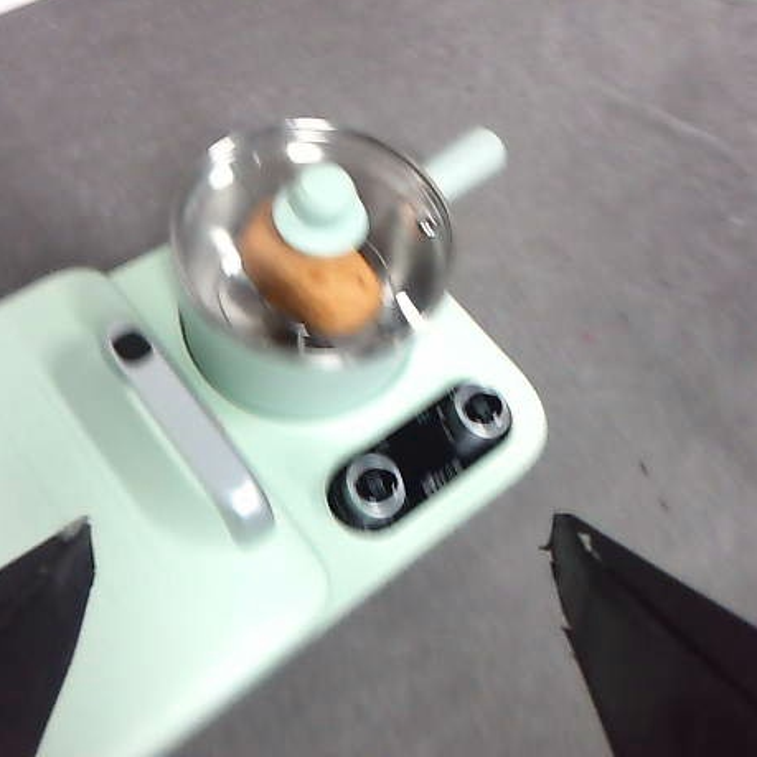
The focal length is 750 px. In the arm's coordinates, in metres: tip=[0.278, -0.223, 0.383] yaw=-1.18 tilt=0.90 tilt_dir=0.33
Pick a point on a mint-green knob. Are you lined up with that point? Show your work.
Mint-green knob: pixel (320, 213)
Spot straight below the gripper: (278, 735)
Gap right in the picture ≈ 0.011 m
Gap up in the picture ≈ 0.218 m
Picture right, in the arm's axes = (cos(yaw), sin(yaw)) = (cos(-1.18), sin(-1.18)) = (0.381, -0.925)
Picture up, in the arm's axes = (-sin(yaw), cos(yaw)) = (0.925, 0.381)
Move = gap right × picture right + gap up × picture up = 0.011 × (0.381, -0.925) + 0.218 × (0.925, 0.381) = (0.206, 0.073) m
Goal = tip + move = (0.278, -0.223) + (0.206, 0.073) = (0.484, -0.150) m
Length of the move = √(0.206² + 0.073²) = 0.219 m
Lined up (within 0.02 m)? 0.219 ≥ 0.02, so no
